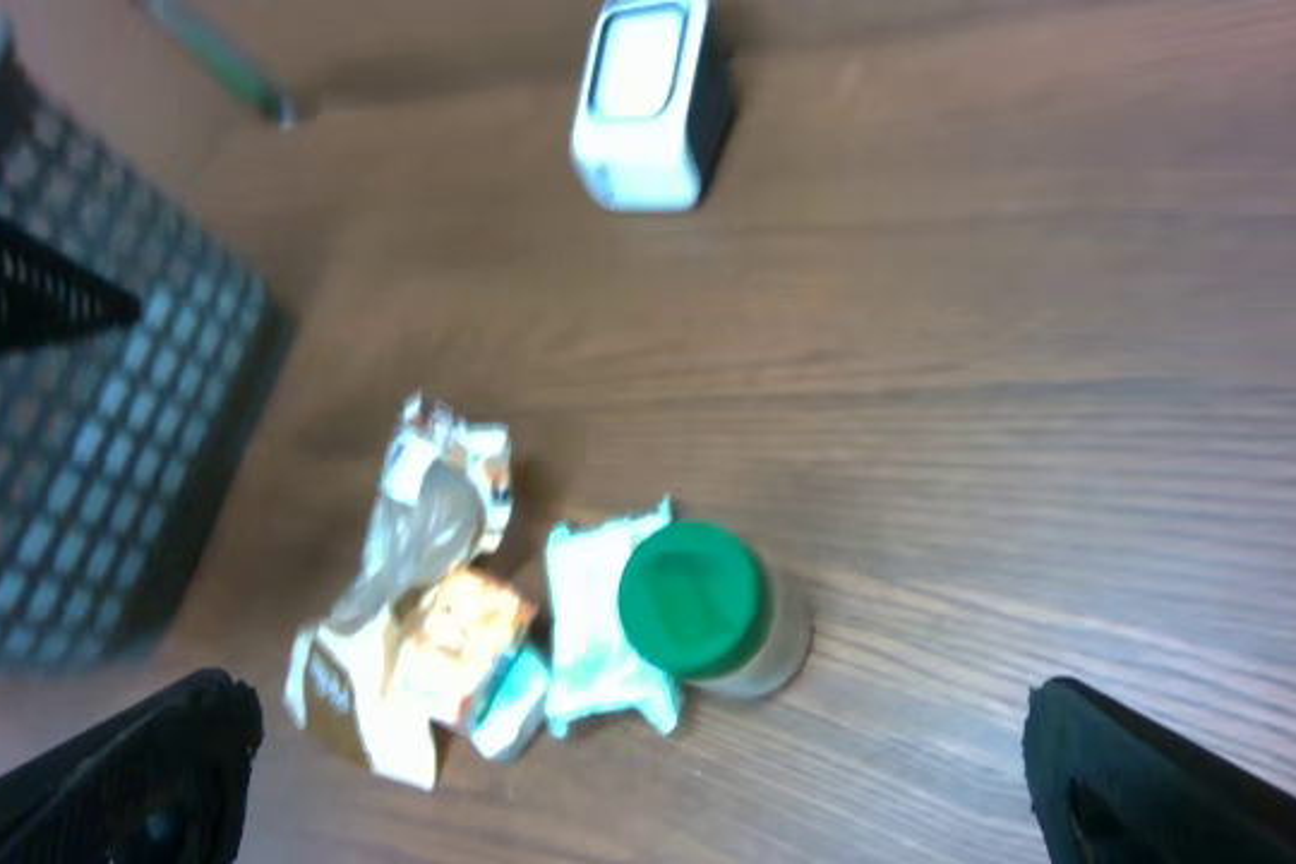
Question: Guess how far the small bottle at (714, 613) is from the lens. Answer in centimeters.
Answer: About 32.3 centimeters from the camera.

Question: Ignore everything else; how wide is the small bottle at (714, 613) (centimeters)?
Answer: 6.0 centimeters wide.

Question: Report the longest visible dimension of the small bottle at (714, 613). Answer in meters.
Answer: That's around 0.095 meters.

